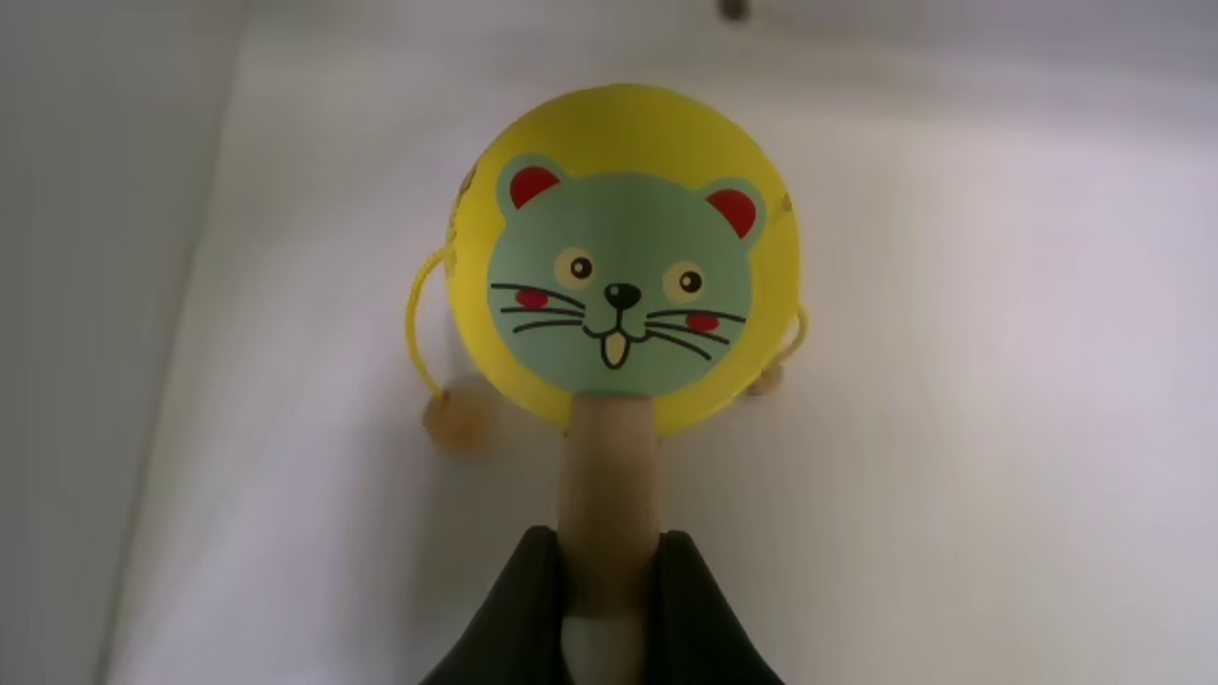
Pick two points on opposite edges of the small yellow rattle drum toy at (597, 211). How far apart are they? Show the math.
Actual size ≈ 4.6 cm
Opposite edges: (588, 89), (611, 393)
Apparent size = √((611 - 588)² + (393 - 89)²) = 305 px
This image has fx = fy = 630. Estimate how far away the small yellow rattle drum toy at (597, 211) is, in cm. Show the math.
Depth = focal length × actual size / apparent size = 630 × 4.6 / 305 = 9.5 cm
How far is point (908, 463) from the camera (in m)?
0.135
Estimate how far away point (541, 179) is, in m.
0.094
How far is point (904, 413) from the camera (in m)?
0.137
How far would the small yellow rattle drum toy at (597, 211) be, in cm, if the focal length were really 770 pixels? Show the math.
Depth = focal length × actual size / apparent size = 770 × 4.6 / 305 = 11.6 cm
